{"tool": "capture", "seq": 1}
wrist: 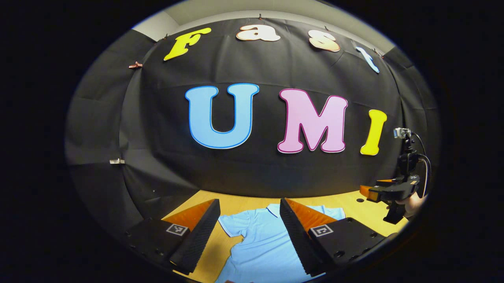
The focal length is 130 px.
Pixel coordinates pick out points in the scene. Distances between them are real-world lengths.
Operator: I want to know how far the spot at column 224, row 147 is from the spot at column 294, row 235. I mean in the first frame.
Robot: approximately 0.480 m
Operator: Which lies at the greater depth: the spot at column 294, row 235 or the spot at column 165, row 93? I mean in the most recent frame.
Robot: the spot at column 165, row 93
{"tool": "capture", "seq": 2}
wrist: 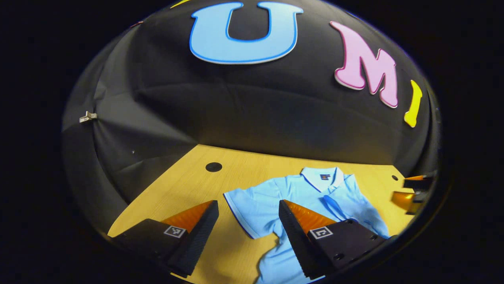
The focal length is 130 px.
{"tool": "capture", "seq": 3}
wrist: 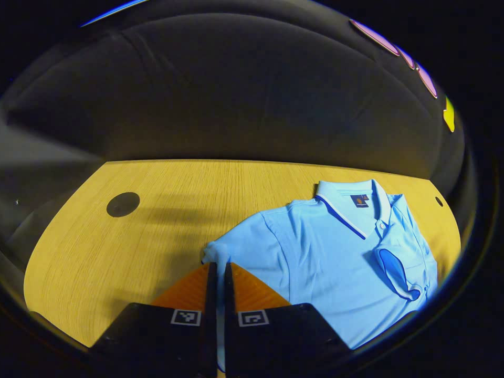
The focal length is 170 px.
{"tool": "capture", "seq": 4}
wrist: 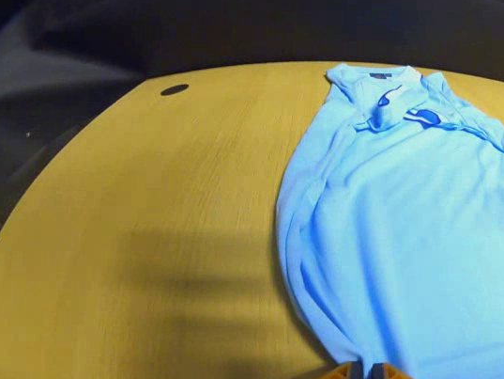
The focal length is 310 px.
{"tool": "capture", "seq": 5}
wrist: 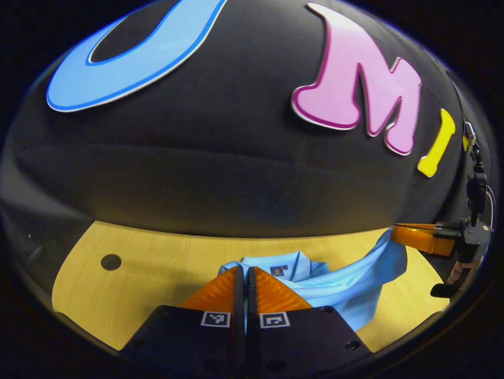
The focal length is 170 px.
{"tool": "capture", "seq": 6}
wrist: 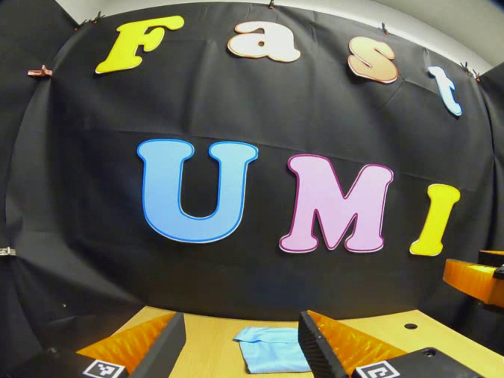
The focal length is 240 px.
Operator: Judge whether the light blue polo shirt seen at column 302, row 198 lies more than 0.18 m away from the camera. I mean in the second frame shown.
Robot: yep
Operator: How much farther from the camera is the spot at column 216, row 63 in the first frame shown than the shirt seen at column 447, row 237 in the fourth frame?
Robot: 0.284 m
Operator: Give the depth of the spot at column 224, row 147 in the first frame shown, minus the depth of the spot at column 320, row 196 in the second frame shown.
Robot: 0.243 m
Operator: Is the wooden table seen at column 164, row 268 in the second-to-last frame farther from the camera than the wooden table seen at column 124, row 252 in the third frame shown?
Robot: yep
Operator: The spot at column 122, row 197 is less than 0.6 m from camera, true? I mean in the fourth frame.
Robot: yep
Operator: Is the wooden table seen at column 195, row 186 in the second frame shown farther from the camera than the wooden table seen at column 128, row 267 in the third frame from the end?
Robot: yep
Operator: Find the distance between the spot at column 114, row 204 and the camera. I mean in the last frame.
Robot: approximately 0.608 m
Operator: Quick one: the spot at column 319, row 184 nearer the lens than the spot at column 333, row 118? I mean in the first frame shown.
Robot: nope
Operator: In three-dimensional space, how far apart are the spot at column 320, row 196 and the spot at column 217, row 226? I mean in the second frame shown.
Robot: approximately 0.268 m
